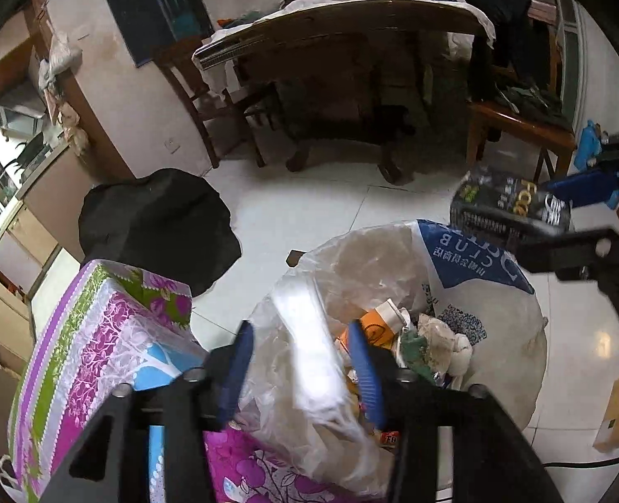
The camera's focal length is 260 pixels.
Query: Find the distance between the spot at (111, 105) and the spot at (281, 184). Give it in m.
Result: ~1.056 meters
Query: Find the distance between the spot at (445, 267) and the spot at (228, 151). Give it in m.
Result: ~1.765 meters
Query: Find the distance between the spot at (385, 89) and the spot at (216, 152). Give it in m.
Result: ~1.213 meters
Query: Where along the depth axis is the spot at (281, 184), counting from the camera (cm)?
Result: ~123.2 centimeters
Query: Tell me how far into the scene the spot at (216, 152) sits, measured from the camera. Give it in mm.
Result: ~1583 millimeters
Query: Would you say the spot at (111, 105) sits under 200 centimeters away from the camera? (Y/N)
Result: Y
